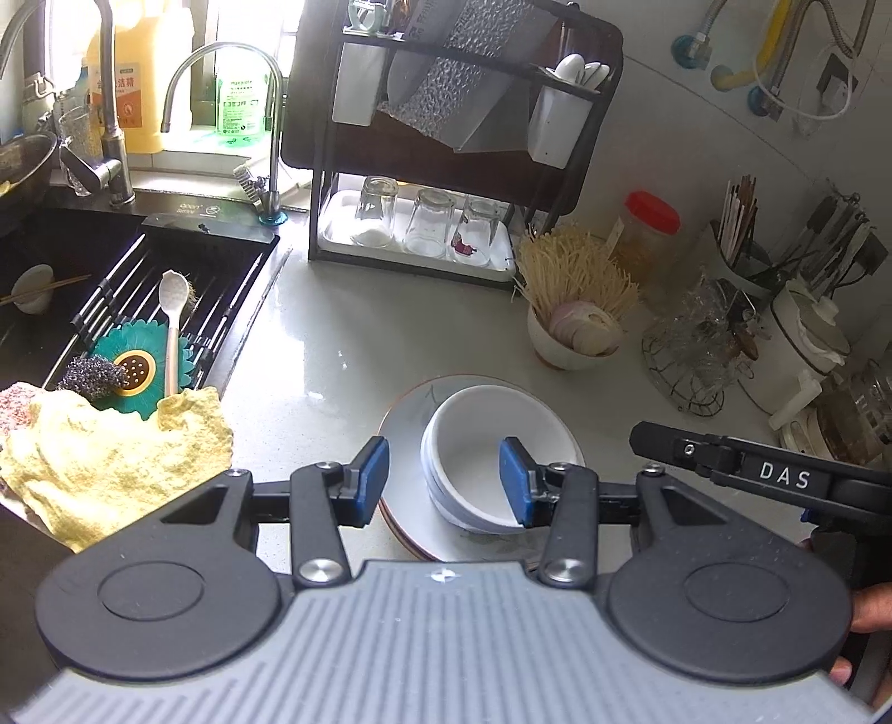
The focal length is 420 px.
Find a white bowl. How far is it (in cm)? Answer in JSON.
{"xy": [552, 353], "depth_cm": 46.0}
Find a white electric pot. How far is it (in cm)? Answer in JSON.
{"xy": [803, 345], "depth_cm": 47.7}
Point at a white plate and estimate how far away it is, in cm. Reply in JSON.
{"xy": [413, 519], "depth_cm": 31.9}
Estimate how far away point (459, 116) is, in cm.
40.5
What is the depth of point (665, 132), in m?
0.52
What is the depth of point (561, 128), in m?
0.41
